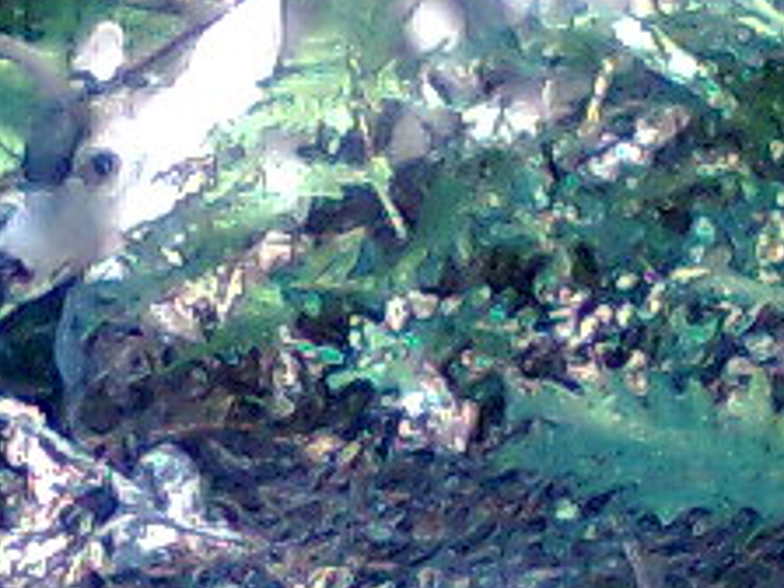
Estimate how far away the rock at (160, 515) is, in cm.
360.9
